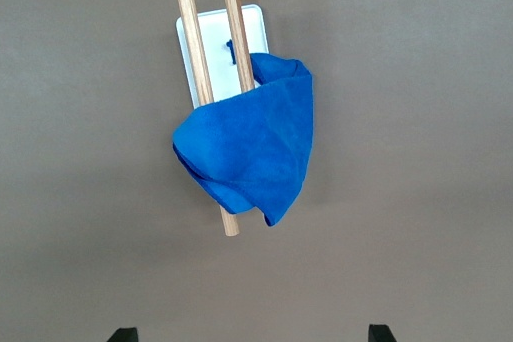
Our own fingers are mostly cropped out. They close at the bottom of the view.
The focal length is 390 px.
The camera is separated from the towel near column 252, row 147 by 39.4 centimeters.
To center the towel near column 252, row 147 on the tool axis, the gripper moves 1.8 centimeters to the left and 8.1 centimeters up.
